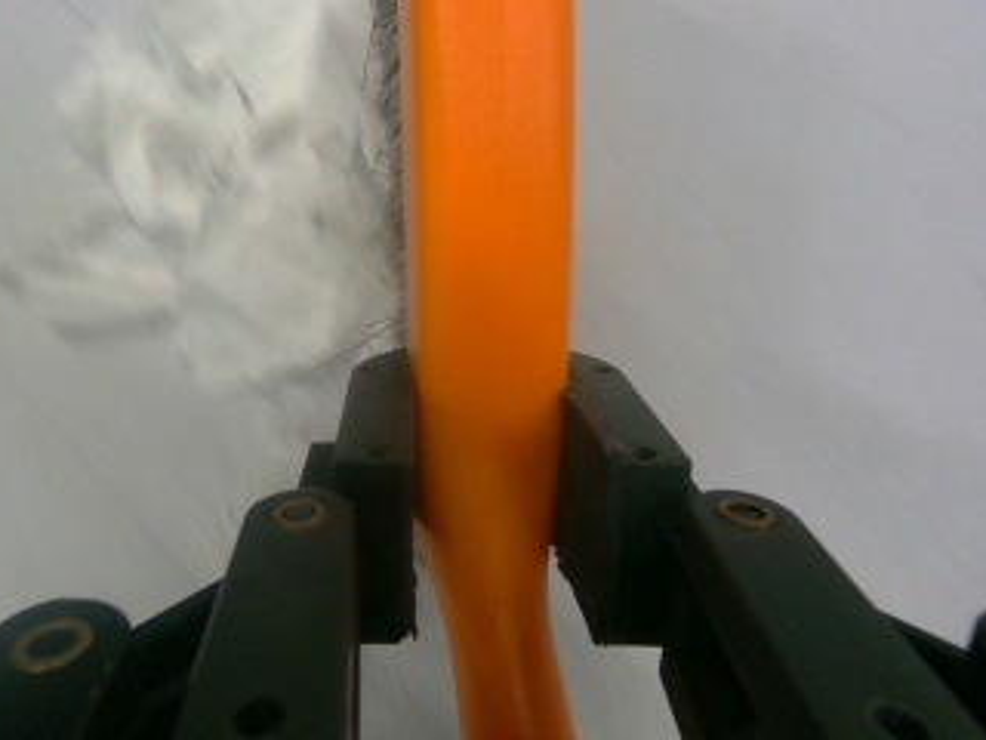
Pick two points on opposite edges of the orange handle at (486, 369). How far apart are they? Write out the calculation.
Actual span ≈ 2.1 cm
Endpoints: (414, 369), (565, 369)
Apparent span = 565 − 414 = 151 px
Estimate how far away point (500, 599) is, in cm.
9.4
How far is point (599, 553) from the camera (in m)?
0.078
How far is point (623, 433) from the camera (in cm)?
8.1
